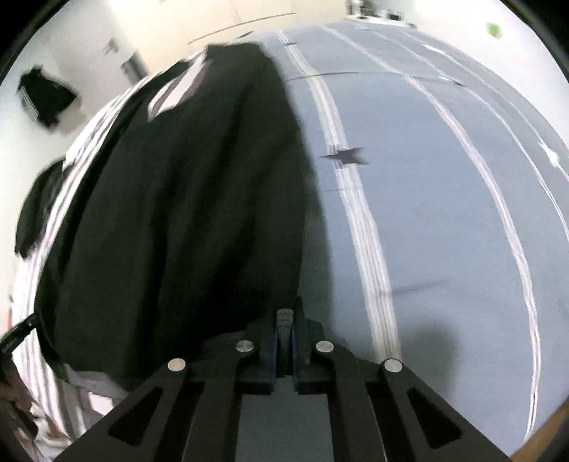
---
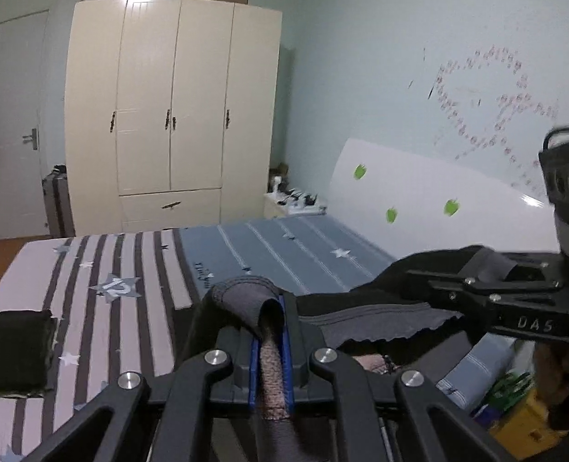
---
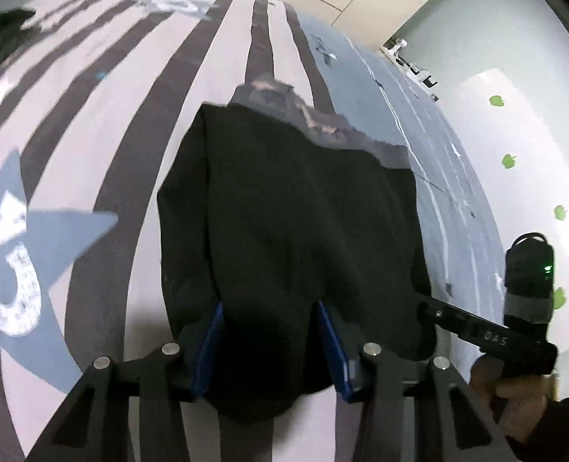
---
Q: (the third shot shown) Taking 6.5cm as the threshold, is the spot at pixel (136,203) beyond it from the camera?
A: Yes.
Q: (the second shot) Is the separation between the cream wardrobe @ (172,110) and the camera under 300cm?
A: Yes.
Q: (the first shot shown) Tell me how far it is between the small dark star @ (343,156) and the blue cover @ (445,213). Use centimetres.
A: A string stretched from the small dark star @ (343,156) to the blue cover @ (445,213) would measure 10.8cm.
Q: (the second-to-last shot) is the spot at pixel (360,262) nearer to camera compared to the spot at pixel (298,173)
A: Yes.
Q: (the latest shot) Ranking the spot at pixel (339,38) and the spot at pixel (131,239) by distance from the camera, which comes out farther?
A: Of the spot at pixel (339,38) and the spot at pixel (131,239), the one with the larger depth is the spot at pixel (339,38).
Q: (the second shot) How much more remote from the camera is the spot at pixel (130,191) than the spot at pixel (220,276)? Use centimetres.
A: The depth of the spot at pixel (130,191) exceeds that of the spot at pixel (220,276) by 62.4cm.
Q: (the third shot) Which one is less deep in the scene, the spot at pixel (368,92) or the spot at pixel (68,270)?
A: The spot at pixel (368,92) and the spot at pixel (68,270) differ in depth, and the closer of them is the spot at pixel (68,270).
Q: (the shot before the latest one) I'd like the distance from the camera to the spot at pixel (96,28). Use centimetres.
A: From where the picture was taken, the spot at pixel (96,28) is about 115.0cm away.
